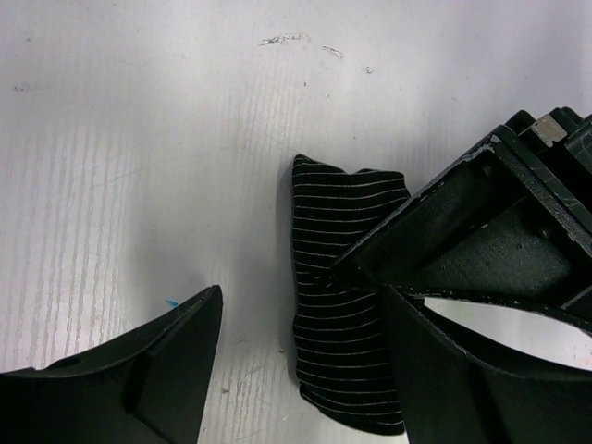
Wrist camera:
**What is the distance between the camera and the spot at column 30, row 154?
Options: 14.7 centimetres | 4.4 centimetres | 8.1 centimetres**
14.7 centimetres

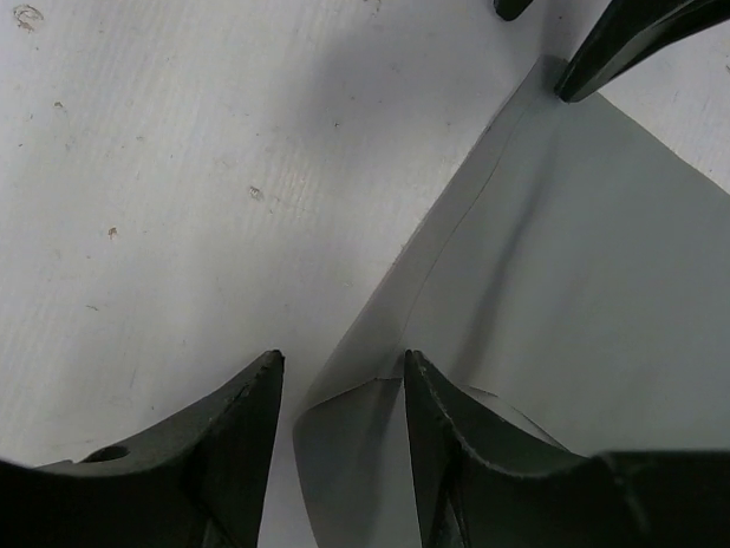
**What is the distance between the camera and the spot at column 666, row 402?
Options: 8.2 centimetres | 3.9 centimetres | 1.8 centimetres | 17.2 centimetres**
17.2 centimetres

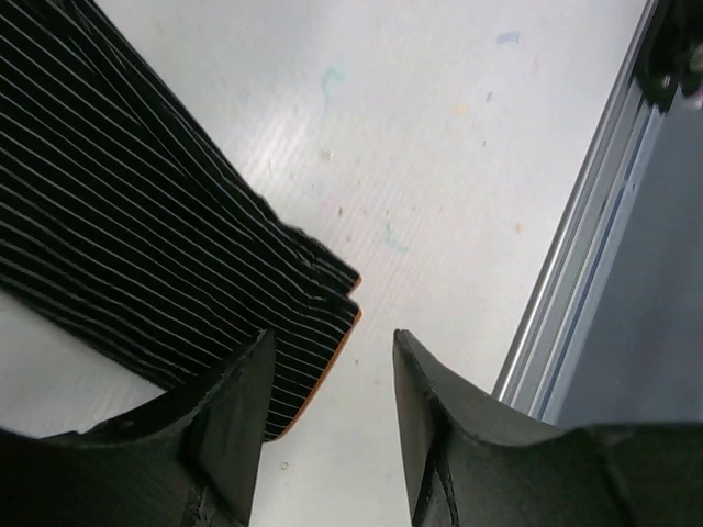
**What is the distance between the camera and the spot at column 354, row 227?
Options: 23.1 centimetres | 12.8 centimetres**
23.1 centimetres

